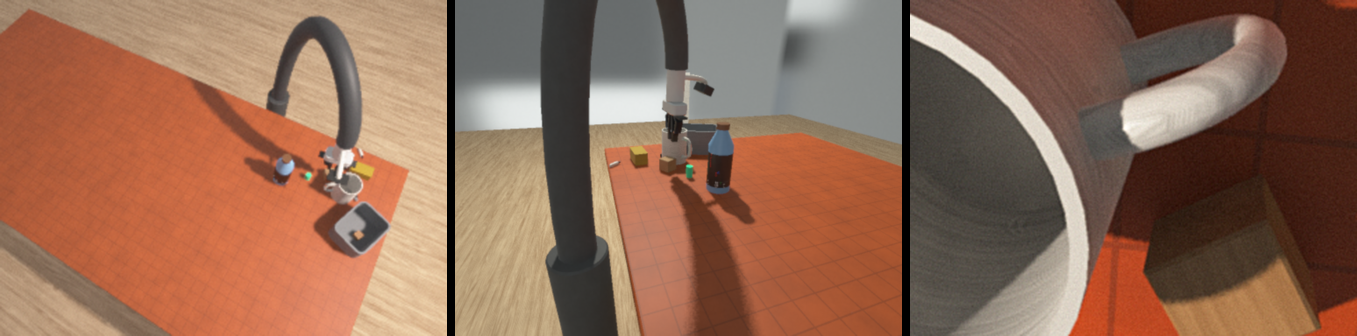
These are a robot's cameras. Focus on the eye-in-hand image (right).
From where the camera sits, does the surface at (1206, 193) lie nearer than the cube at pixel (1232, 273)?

no

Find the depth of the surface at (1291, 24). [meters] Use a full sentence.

From the lens, the surface at (1291, 24) is about 0.205 m away.

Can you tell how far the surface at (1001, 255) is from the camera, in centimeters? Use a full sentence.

The surface at (1001, 255) has a depth from the camera of 20.0 cm.

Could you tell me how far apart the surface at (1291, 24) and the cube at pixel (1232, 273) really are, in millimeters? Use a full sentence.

The estimated distance from the cube at pixel (1232, 273) to the surface at (1291, 24) is 67 mm.

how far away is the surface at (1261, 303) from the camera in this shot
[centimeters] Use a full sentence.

Measured from the camera, the surface at (1261, 303) is 19.5 cm away.

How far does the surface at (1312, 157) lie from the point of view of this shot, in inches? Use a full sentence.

The distance between the lens and the surface at (1312, 157) is 8.5 in.

